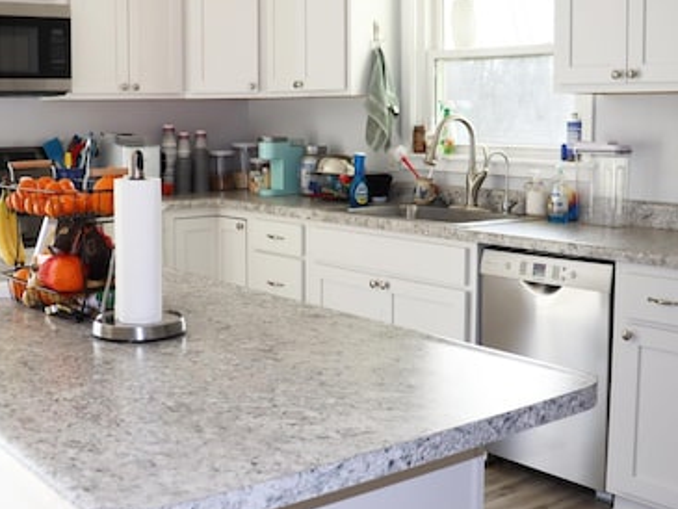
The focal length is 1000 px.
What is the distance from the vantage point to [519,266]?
3.54 metres

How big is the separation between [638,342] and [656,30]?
1048mm

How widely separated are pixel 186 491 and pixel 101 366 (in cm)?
63

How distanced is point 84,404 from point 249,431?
0.98 ft

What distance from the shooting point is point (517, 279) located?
11.7 ft

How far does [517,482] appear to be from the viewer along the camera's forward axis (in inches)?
146

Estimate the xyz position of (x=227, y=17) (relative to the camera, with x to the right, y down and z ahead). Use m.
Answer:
(-0.57, -1.20, 5.04)

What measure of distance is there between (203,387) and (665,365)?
1935 mm

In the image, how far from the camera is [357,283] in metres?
4.20

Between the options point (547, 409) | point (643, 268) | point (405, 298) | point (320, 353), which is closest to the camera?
point (547, 409)

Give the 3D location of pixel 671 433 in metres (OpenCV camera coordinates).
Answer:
(1.02, 0.55, 3.17)

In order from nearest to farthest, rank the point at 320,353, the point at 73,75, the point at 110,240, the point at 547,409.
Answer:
the point at 547,409, the point at 320,353, the point at 110,240, the point at 73,75

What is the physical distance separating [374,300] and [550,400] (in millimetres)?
2531

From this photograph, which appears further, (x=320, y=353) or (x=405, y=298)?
(x=405, y=298)

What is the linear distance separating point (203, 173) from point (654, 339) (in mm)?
2788

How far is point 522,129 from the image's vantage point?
439 centimetres

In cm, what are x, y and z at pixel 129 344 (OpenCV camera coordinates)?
(-41, 18, 195)

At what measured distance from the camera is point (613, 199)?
386 cm

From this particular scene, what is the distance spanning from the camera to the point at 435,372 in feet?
5.80

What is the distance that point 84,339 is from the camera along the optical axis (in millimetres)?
1988

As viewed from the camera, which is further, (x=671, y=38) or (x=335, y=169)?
(x=335, y=169)

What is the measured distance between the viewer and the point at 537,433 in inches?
141
